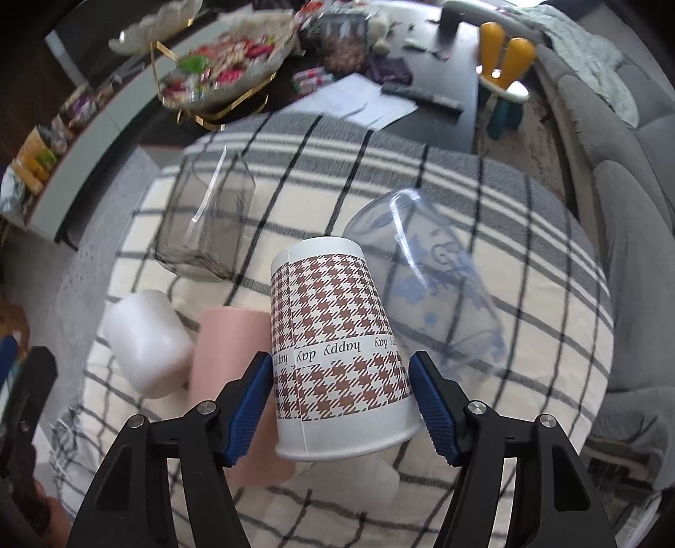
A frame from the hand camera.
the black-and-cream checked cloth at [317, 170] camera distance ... 0.227 m.
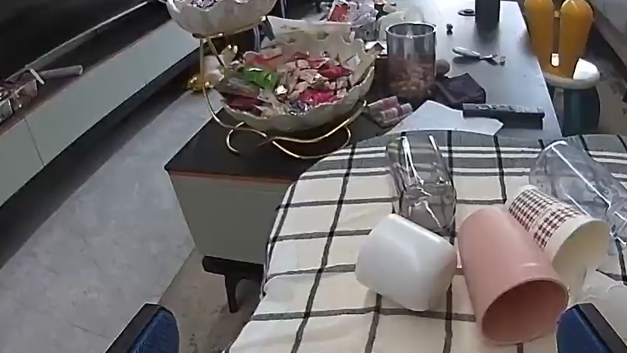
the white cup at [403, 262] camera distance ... 0.351 m.
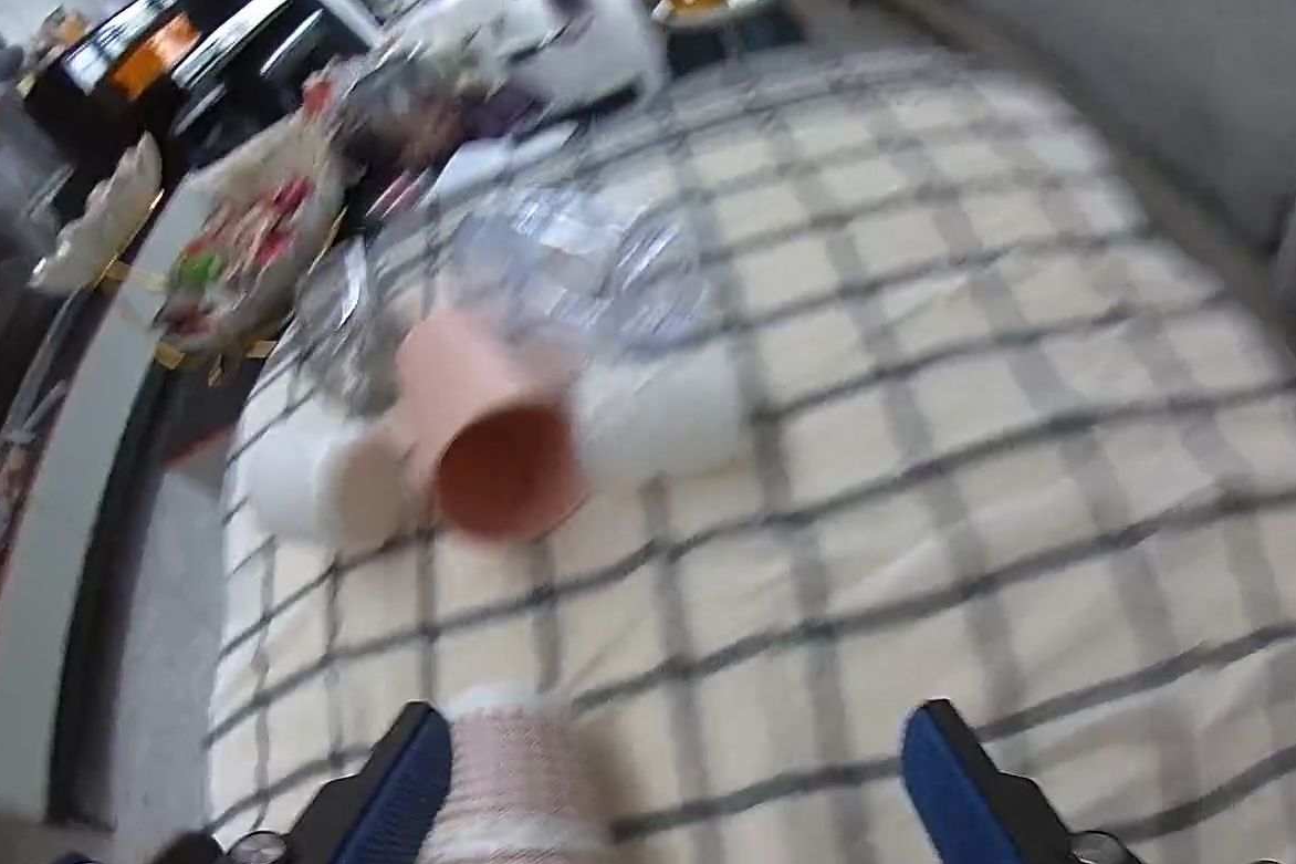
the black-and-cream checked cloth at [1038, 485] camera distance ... 0.228 m.
